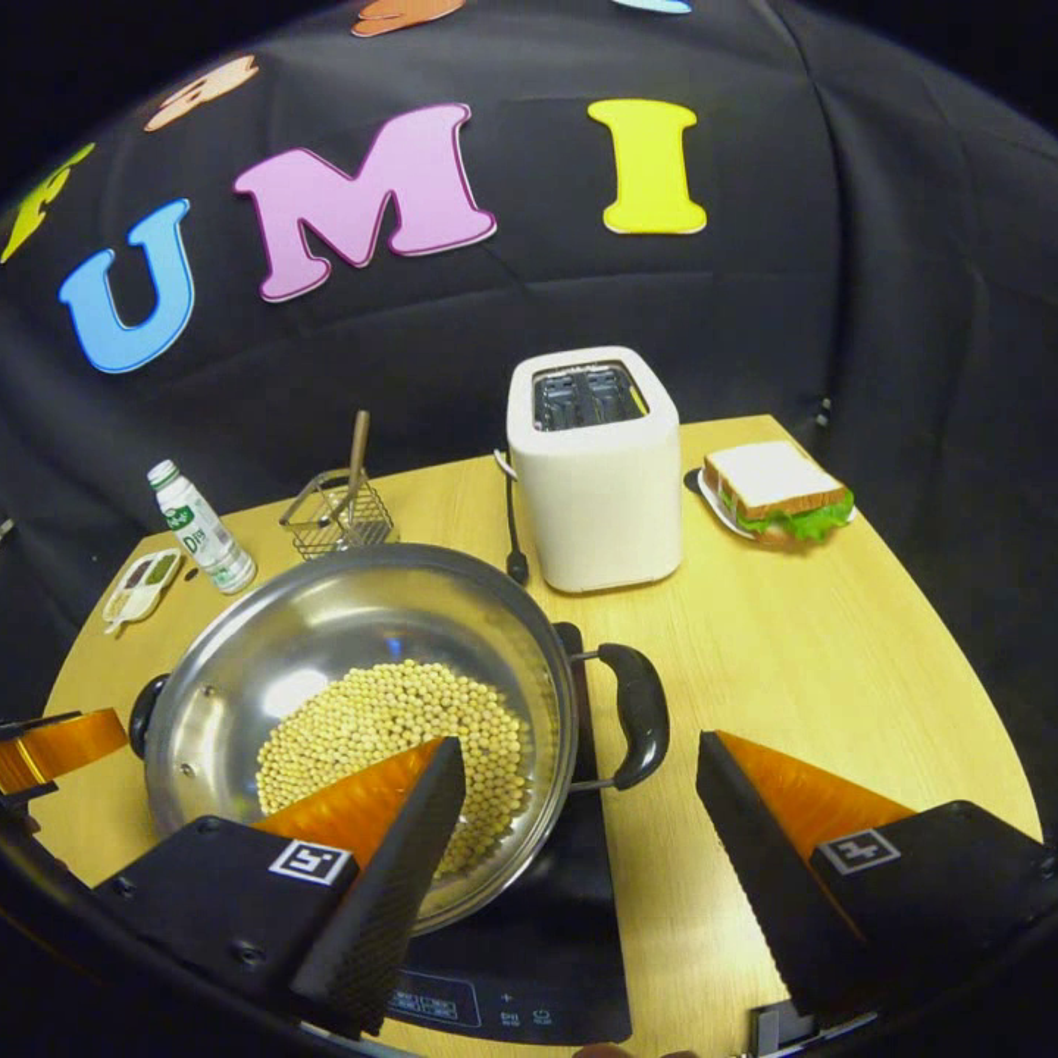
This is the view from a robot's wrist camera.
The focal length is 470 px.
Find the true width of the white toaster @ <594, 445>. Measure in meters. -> I'd say 0.11 meters.
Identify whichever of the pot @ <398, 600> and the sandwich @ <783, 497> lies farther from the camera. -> The more distant is the sandwich.
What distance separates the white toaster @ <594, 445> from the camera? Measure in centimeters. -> Roughly 30 centimeters from the viewpoint.
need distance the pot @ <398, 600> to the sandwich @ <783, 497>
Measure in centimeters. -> Estimated: 32 centimeters.
